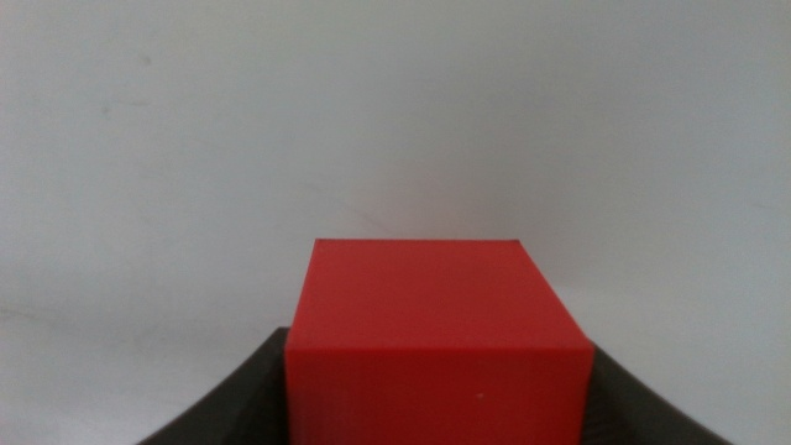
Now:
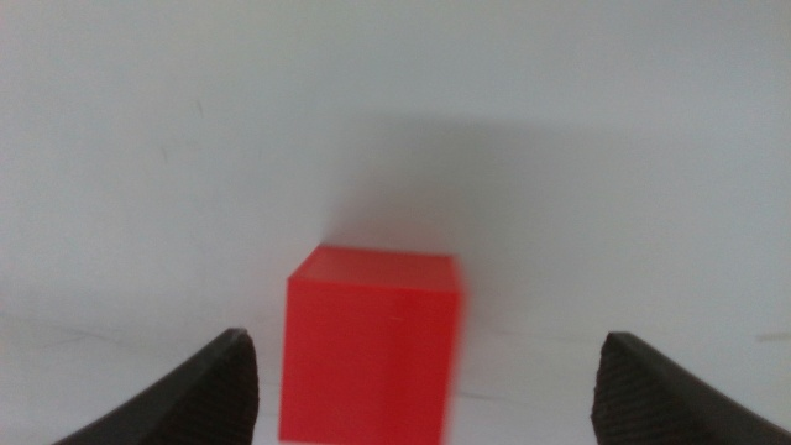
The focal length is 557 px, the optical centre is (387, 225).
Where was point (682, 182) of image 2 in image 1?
[722, 172]
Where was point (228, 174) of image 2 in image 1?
[183, 134]
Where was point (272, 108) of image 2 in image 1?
[239, 55]
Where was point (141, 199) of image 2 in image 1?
[77, 158]
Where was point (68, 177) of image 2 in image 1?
out of view
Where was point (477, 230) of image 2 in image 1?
[478, 216]
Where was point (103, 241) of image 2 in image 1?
[32, 206]
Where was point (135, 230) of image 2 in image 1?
[70, 195]
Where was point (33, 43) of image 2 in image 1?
out of view
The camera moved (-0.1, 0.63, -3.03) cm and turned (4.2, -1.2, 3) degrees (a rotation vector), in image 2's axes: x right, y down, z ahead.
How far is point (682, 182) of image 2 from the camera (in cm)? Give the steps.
Same point in image 1: (722, 172)
Lens distortion: small
Without the rotation = (722, 172) rotated by (-4.2, 1.2, -3) degrees = (734, 195)
Disparity in x = 734 − 682 = 52 px
Pixels from centre = 734 − 387 = 347 px
Depth = (focal length × move right − pixels from centre × move ahead) ÷ disparity = (557 × (-0.1) − 347 × (-3.03)) ÷ 52 = (-55.7 − (-1051.41)) ÷ 52 = 995.71 ÷ 52 = 19.1 cm
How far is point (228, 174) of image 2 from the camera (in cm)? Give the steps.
Same point in image 1: (183, 134)
Lens distortion: small
Without the rotation = (183, 134) rotated by (-4.2, 1.2, -3) degrees = (194, 186)
Disparity in x = 194 − 228 = -34 px
Pixels from centre = 194 − 387 = -193 px
Depth = (focal length × move right − pixels from centre × move ahead) ÷ disparity = (557 × (-0.1) − (-193) × (-3.03)) ÷ (-34) = (-55.7 − 584.79) ÷ (-34) = -640.49 ÷ (-34) = 18.8 cm
